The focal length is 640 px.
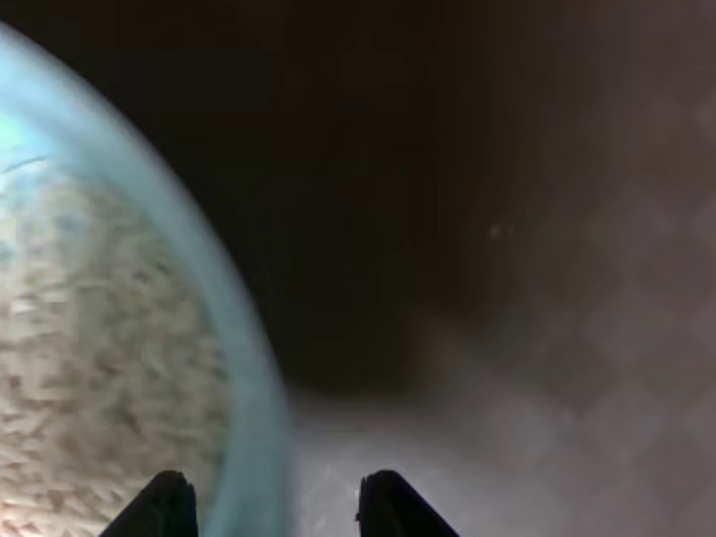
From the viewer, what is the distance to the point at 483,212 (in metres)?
0.117

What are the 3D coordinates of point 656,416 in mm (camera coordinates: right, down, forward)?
(54, 27, 124)

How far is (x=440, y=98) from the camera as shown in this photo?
0.114 metres

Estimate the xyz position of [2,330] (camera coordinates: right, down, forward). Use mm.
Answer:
(-62, 11, 104)

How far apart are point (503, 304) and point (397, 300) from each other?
1.9cm

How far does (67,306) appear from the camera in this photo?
0.106m

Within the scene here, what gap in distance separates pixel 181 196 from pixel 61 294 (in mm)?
27

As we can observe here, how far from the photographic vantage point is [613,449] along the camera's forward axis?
0.124 m

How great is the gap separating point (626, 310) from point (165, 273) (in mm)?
83

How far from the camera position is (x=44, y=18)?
4.14 inches

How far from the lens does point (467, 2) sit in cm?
11.2

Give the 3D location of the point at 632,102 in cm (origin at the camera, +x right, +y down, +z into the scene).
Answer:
(4.6, -2.8, 11.7)

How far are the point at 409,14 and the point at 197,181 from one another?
0.046m

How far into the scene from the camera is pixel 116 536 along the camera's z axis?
70 mm

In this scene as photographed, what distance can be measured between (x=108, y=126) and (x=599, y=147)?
8.6 centimetres

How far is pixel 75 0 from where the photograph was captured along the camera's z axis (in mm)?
105

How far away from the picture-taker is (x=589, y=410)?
123 mm
